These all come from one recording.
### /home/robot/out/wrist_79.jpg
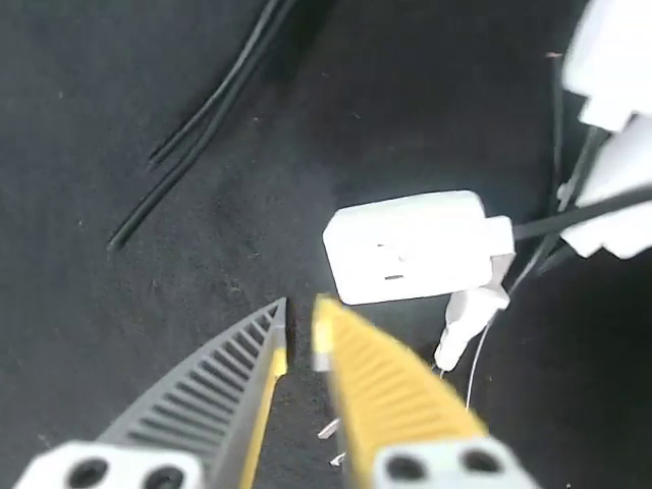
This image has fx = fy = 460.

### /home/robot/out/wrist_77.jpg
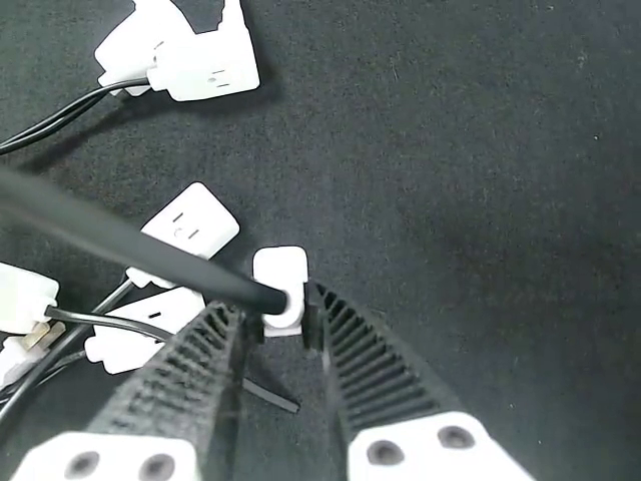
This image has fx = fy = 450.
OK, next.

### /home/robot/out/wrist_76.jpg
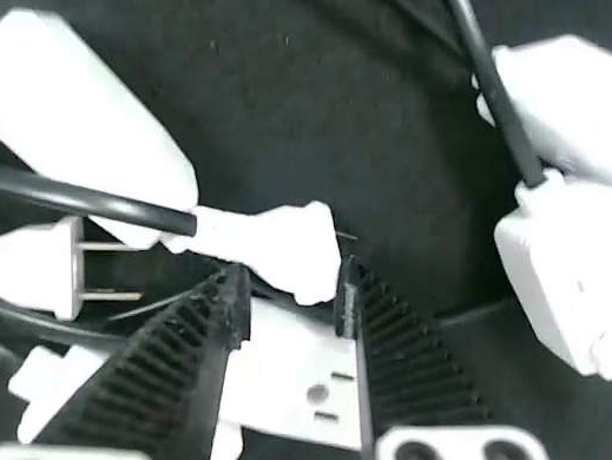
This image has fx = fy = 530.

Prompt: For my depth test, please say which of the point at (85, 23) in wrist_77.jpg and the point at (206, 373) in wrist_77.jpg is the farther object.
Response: The point at (85, 23) in wrist_77.jpg.

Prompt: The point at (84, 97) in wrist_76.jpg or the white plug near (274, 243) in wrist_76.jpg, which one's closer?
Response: The point at (84, 97) in wrist_76.jpg.

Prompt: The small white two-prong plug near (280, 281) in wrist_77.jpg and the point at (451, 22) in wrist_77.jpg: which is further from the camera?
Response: The point at (451, 22) in wrist_77.jpg.

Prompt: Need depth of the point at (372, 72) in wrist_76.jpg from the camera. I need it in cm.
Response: 14.2 cm.

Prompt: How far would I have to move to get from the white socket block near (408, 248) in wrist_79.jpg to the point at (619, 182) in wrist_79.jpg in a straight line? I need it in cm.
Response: 6.4 cm.

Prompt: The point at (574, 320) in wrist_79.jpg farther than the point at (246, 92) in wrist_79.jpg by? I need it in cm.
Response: 3.2 cm.

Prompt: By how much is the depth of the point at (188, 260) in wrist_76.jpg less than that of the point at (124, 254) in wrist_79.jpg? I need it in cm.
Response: 2.2 cm.

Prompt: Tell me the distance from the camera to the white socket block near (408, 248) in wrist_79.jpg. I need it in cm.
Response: 13.6 cm.

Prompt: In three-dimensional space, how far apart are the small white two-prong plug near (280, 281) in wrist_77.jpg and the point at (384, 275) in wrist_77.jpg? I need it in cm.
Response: 11.0 cm.

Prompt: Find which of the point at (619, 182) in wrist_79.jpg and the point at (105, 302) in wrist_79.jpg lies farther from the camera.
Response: The point at (105, 302) in wrist_79.jpg.

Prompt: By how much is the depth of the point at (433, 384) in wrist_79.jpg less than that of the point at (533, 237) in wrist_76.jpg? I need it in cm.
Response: 4.2 cm.

